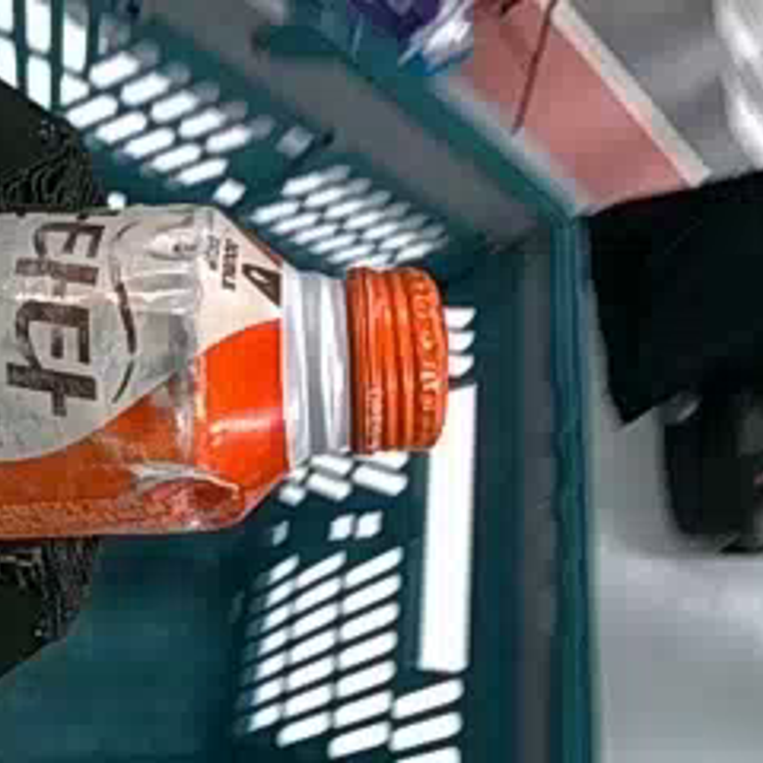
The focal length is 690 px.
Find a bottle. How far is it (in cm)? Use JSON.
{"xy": [71, 373], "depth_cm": 12.1}
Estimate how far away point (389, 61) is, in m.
0.262
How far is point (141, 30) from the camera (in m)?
0.249
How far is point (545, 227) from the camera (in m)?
0.335
